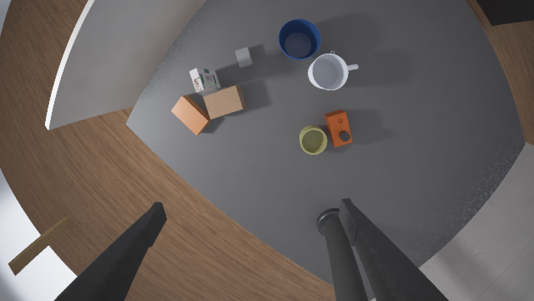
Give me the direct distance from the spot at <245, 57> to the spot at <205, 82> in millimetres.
~110 mm.
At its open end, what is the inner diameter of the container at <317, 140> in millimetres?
~53 mm.
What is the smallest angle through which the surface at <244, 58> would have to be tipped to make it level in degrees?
~0 degrees.
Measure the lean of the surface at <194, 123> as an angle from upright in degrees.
~90 degrees.
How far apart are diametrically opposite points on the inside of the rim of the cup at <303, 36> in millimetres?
~80 mm.
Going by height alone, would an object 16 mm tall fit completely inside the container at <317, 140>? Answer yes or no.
Yes.
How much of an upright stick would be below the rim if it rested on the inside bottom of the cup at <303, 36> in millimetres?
~72 mm.
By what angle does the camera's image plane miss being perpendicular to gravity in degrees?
~18 degrees.
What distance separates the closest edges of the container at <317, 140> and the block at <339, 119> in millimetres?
~12 mm.
